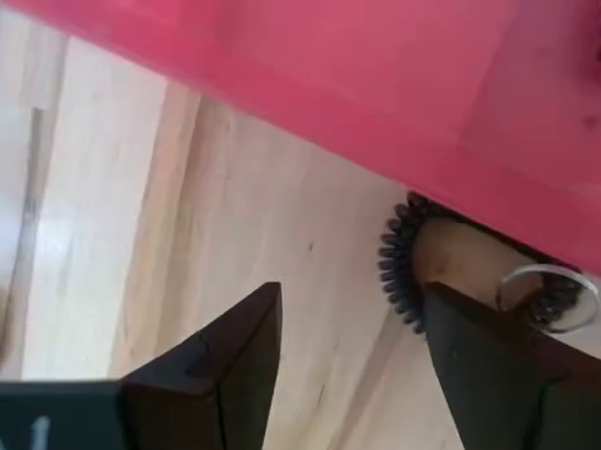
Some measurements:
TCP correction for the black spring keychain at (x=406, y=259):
1.4 centimetres right, 1.0 centimetres up.
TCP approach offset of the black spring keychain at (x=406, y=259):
0.8 centimetres.
